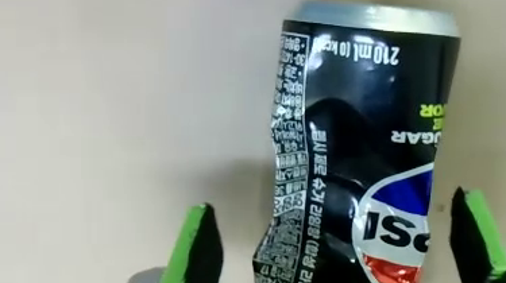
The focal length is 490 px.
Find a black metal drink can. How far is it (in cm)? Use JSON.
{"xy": [359, 202], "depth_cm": 13.2}
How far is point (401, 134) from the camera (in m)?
0.13
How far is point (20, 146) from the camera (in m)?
0.19
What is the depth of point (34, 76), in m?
0.18
